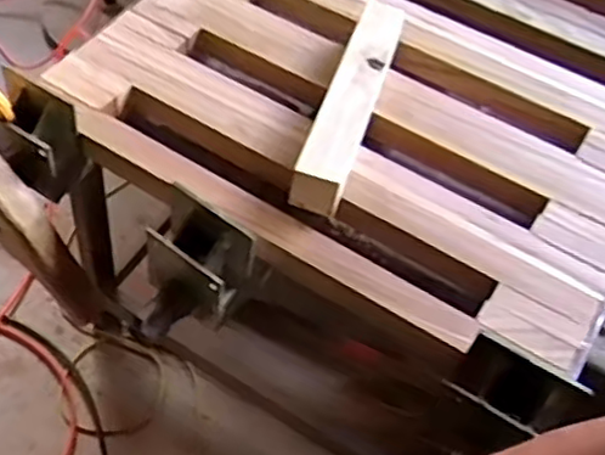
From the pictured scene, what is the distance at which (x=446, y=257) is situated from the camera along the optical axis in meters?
0.896

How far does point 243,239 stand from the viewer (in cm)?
82.1

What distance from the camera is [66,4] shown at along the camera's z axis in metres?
2.584

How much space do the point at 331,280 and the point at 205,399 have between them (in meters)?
0.939

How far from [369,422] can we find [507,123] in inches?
33.09

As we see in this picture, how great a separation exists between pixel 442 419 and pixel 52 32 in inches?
89.27

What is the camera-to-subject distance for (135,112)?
1.009m

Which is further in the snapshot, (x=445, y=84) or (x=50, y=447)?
(x=50, y=447)

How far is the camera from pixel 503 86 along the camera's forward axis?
1.075 m

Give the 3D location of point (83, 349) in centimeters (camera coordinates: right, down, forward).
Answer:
(-51.9, 28.9, 175.4)

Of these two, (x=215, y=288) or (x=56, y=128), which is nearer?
(x=215, y=288)

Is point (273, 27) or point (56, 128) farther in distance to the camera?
point (273, 27)

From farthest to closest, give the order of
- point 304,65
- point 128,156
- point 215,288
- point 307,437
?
point 307,437
point 304,65
point 128,156
point 215,288

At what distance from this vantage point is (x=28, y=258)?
93.1 cm

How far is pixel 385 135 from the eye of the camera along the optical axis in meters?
1.015

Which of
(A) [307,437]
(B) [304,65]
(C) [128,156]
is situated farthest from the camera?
(A) [307,437]

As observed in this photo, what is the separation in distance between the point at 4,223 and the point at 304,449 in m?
0.910

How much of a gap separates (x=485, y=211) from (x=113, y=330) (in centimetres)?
116.8

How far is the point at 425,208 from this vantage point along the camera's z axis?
3.016 feet

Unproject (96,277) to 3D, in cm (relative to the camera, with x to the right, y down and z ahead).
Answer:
(-43.7, 10.7, 157.7)

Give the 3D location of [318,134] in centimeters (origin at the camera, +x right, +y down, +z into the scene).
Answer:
(1.9, -11.5, 95.5)

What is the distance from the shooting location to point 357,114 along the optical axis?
991 mm

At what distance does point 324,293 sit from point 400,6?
485 millimetres
